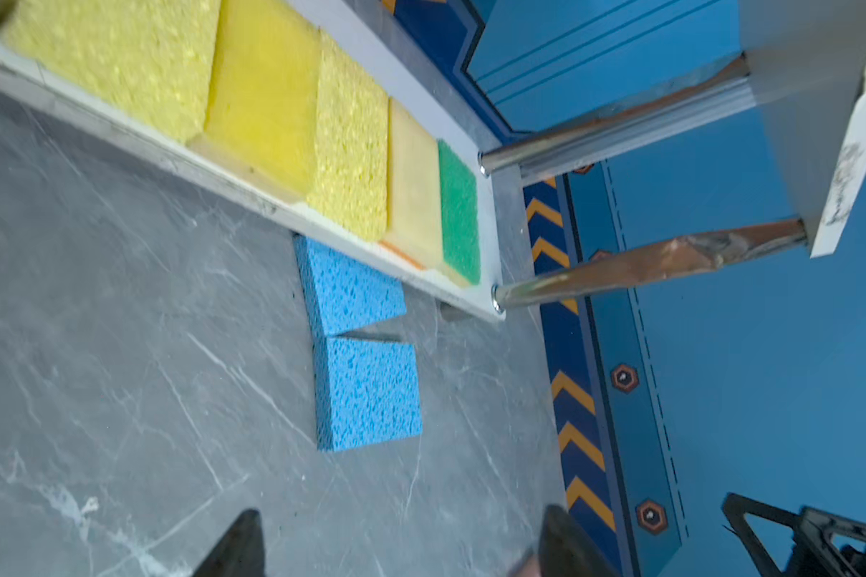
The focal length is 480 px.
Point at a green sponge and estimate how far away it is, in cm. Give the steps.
Location: (455, 176)
Edges: (457, 155), (462, 285)
Apparent size = sqrt((462 - 457)^2 + (285 - 155)^2) = 130 px
True size: about 11.8 cm
Distance from the camera = focal length * true size / apparent size = 480 * 11.8 / 130 = 43.6 cm
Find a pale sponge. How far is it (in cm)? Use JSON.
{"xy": [117, 9], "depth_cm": 20.2}
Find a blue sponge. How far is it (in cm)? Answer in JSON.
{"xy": [365, 373], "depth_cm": 38.8}
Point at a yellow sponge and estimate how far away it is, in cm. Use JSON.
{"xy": [265, 81], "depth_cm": 26.4}
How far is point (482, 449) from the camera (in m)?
0.557
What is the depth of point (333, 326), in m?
0.373
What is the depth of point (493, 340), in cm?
65.5
